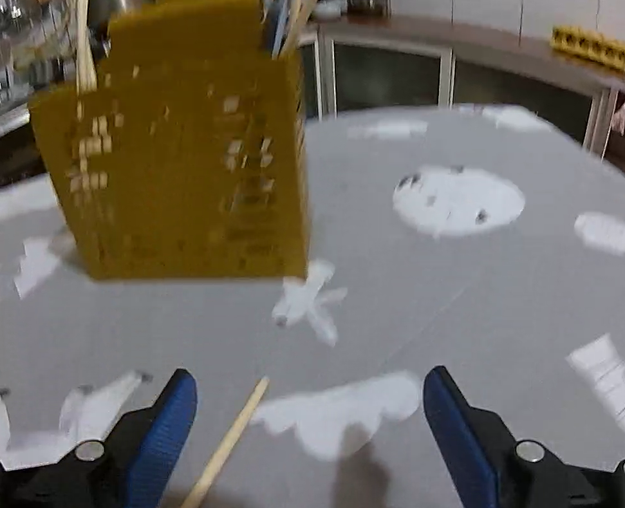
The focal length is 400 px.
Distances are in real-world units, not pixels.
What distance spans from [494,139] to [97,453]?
434 mm

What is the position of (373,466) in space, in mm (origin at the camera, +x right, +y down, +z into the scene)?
(25, 88, 146)

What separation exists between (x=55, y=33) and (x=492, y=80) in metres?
1.549

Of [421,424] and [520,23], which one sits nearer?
[421,424]

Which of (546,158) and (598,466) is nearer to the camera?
(598,466)

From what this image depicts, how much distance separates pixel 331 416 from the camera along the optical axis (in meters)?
0.166

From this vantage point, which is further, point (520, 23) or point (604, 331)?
point (520, 23)

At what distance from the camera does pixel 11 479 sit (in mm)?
59

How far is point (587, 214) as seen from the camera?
0.910 ft

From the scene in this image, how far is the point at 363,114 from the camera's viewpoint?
432 millimetres

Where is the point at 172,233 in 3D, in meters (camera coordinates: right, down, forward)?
(-0.081, -0.012, 0.221)

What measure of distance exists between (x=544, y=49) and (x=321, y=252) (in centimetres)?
126.3

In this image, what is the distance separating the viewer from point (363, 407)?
169 mm

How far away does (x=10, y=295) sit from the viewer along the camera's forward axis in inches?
9.28

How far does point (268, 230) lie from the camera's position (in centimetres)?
21.9

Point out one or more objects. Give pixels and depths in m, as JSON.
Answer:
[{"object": "yellow perforated utensil holder", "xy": [185, 166], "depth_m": 0.196}, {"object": "grey patterned table", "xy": [500, 295], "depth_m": 0.217}, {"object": "loose wooden chopstick", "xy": [204, 481], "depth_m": 0.140}]

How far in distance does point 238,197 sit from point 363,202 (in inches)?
4.72

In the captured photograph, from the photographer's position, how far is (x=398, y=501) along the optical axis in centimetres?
13.3
